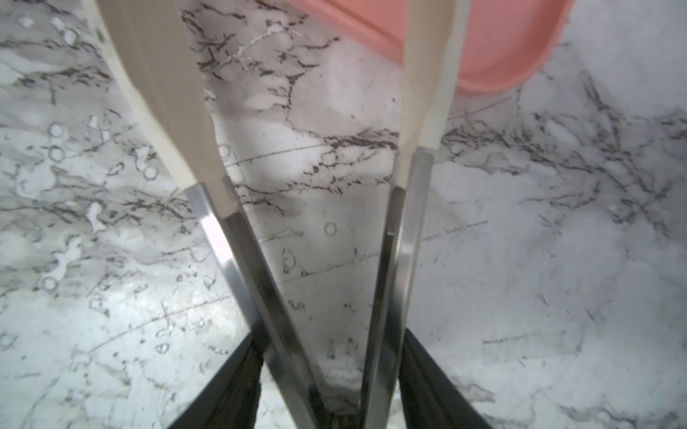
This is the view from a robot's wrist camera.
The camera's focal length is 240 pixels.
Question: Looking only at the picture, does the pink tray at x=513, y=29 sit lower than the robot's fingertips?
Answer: No.

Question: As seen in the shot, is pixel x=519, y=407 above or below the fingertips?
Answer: Below.

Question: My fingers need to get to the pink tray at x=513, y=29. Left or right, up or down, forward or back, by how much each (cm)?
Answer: Right 8.2 cm, up 10.5 cm and forward 6.5 cm.

